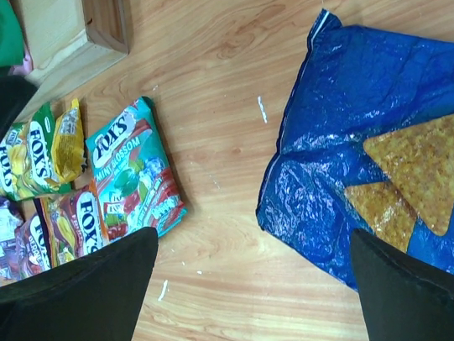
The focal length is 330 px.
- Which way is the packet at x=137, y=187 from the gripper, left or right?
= left
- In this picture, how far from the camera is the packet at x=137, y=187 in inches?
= 14.7
